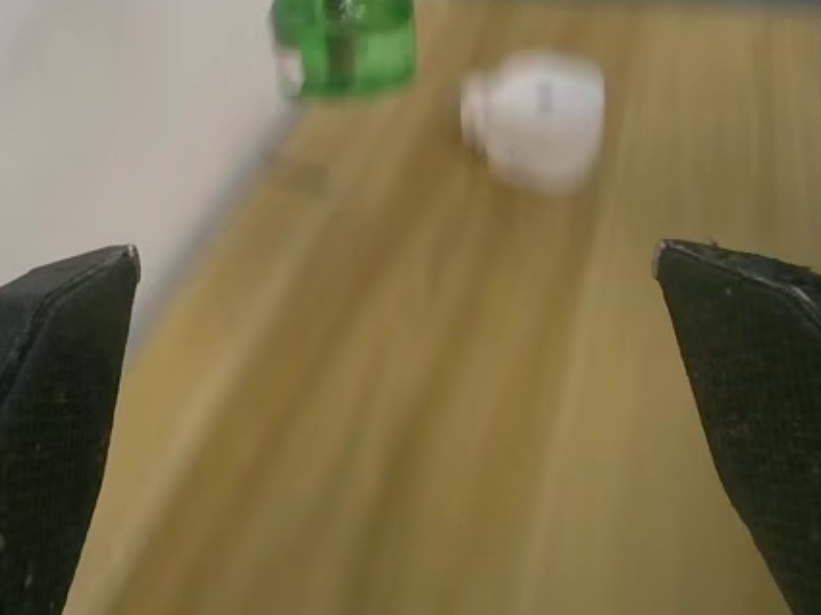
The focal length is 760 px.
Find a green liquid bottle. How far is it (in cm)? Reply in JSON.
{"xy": [344, 29], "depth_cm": 21.6}
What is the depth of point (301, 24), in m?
0.22
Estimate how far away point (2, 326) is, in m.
0.07
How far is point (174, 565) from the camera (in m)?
0.29
